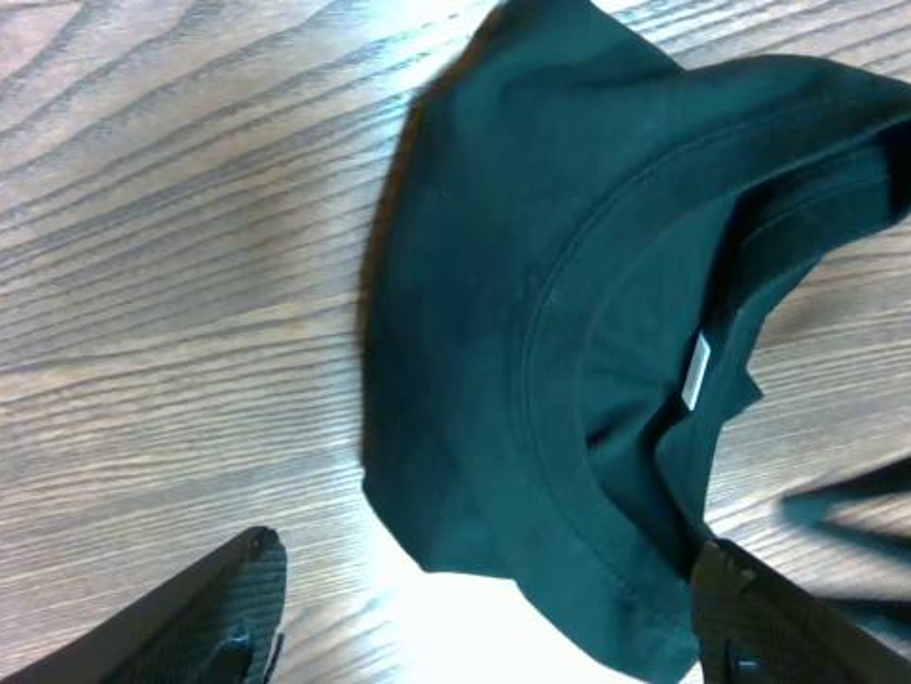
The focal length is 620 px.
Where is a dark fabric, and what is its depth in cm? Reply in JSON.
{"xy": [632, 190], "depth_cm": 22.1}
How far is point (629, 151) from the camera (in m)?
0.222
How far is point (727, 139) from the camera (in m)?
0.220
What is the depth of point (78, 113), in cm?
21.8
